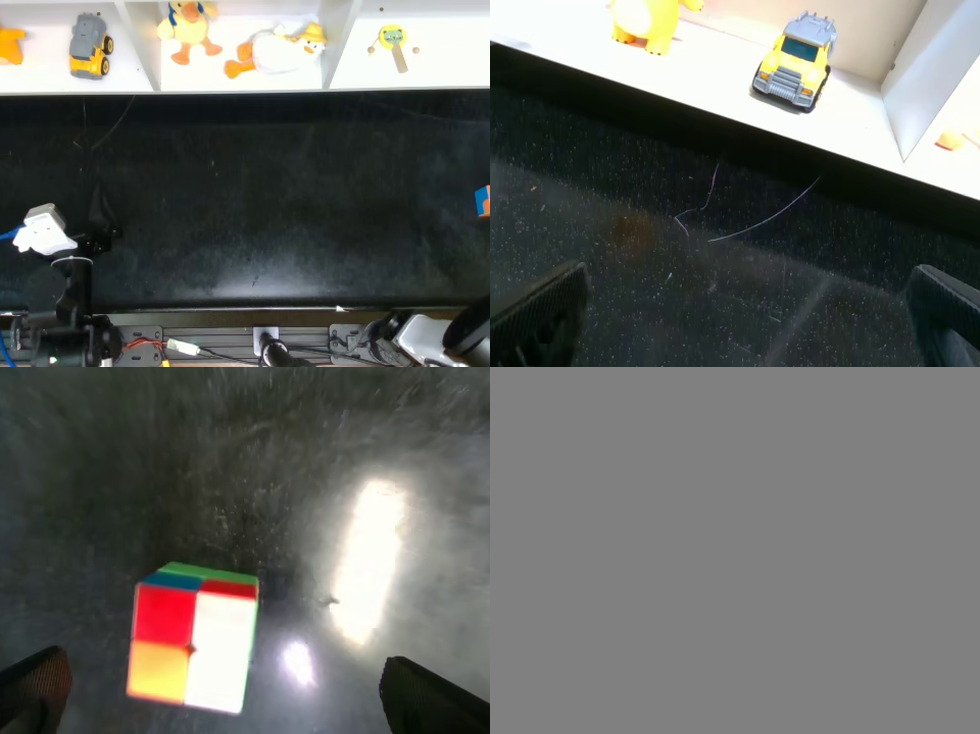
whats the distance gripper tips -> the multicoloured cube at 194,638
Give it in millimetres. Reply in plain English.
That's about 40 mm.
